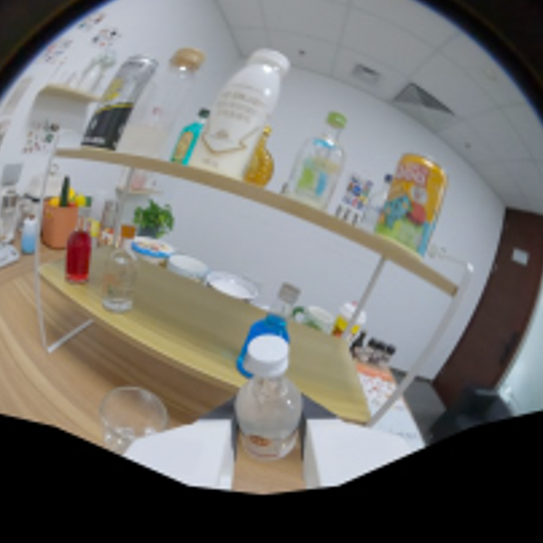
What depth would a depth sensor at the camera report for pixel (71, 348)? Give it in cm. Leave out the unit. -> 28.3
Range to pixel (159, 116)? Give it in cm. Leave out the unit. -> 17.2
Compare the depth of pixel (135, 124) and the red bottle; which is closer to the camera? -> pixel (135, 124)
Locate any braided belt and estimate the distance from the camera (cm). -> No braided belt visible
